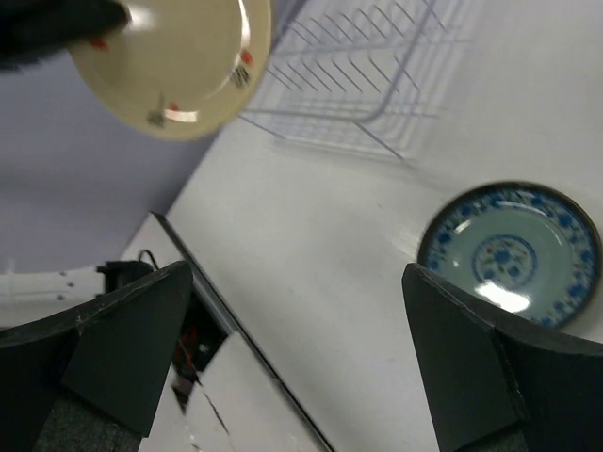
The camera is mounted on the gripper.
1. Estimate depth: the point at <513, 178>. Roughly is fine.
37 cm
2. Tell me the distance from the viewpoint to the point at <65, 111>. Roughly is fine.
62 cm
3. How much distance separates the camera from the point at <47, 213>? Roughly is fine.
68 cm
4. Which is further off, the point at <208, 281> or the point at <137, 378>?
the point at <208, 281>
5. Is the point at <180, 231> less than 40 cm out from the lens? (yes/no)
no
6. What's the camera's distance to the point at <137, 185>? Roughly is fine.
75 cm
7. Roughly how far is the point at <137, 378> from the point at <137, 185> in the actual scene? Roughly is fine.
73 cm
